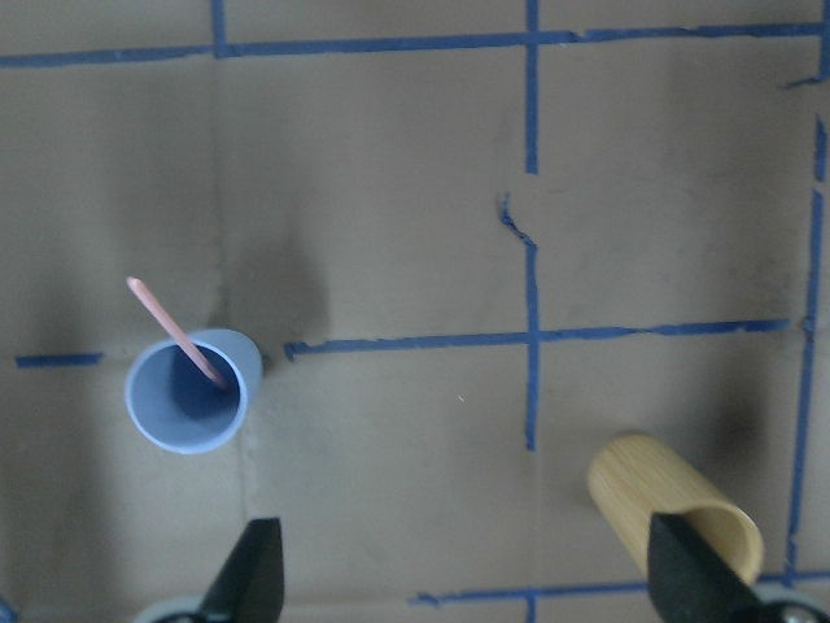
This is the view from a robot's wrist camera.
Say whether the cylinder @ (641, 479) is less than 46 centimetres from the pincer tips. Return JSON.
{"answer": true}
